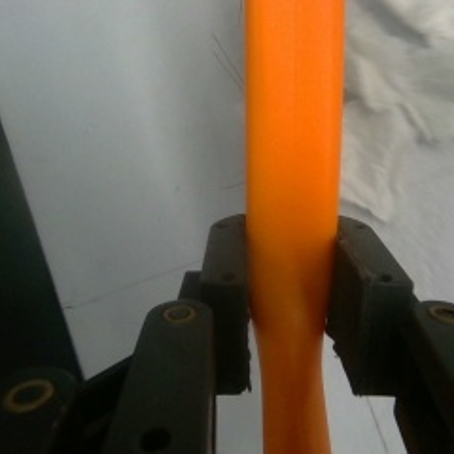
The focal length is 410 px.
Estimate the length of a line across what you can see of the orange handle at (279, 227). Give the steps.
Actual size ≈ 2.0 cm
Opposite edges: (248, 227), (335, 227)
Apparent size = 335 − 248 = 87 px
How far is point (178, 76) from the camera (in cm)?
17.6
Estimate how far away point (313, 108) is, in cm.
8.6
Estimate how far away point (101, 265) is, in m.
0.173
